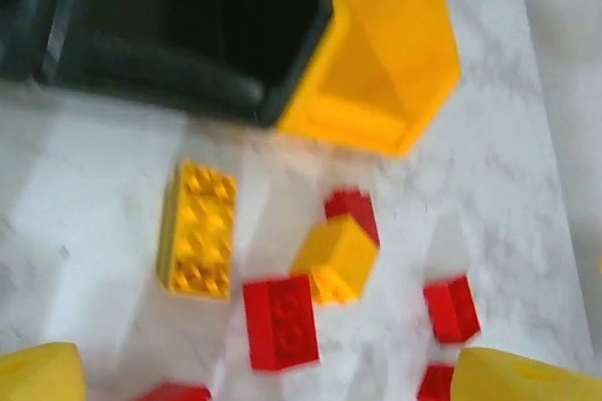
(1) As a shutter curtain closes across the frame starting from the left, which is hidden last, the yellow-orange brick located at (337, 256) or the yellow-orange lego located at (197, 216)?
Solution: the yellow-orange brick
(2) Is a rightward sweep from the image centre the one that risks meeting the yellow-orange lego located at (197, 216)?
Solution: no
